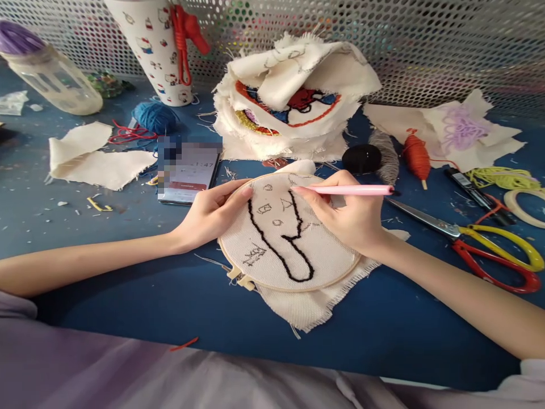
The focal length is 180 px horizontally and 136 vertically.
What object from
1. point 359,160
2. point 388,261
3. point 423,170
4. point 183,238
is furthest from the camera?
point 423,170

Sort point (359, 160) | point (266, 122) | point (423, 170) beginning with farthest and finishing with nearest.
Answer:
1. point (423, 170)
2. point (359, 160)
3. point (266, 122)

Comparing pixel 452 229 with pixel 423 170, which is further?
pixel 423 170

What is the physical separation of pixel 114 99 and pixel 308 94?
0.406 meters

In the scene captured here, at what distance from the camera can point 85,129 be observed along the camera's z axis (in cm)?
29.0

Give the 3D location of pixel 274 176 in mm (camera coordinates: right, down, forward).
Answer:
(1, -49, 244)

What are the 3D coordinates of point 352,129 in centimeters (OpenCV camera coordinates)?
(16.3, -20.7, 40.5)

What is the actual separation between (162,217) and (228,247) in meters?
0.122

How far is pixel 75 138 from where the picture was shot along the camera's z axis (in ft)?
0.906

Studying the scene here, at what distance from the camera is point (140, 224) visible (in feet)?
0.771

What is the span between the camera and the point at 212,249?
0.234 m

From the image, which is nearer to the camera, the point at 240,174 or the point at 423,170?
the point at 240,174

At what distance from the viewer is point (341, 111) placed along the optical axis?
0.307 m

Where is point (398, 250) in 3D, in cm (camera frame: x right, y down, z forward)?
(13.8, 6.8, 22.8)

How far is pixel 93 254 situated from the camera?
6.68 inches

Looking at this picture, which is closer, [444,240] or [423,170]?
[444,240]

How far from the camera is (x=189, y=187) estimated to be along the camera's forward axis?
0.265 m

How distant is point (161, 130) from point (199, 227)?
25.5 centimetres

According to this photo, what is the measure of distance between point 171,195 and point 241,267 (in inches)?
6.75

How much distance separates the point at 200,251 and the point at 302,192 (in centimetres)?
16.6

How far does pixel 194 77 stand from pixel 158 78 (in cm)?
13.1

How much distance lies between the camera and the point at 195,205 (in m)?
0.198

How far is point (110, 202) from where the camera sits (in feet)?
0.793
